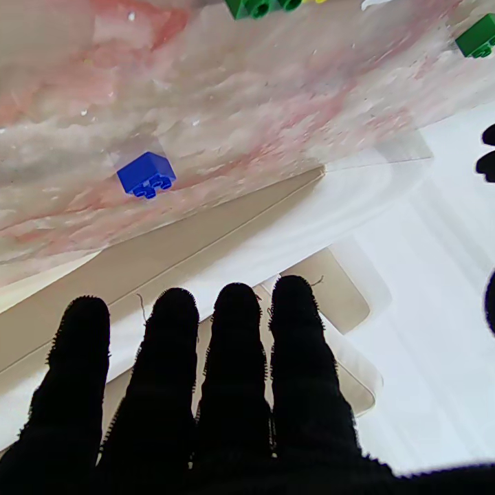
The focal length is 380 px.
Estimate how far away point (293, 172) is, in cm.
55.8
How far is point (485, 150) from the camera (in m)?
0.72
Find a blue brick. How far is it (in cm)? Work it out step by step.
Pixel: (147, 174)
Edges: (124, 189), (169, 163)
Size in the image = √((169 − 124)² + (189 − 163)²) = 52 px
Actual size ≈ 4.0 cm
Distance = focal length × actual size ÷ size in the image = 380 × 4.0 ÷ 52 = 29.2 cm
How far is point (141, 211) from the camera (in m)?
0.41
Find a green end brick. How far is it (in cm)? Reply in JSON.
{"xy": [489, 33], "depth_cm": 32.5}
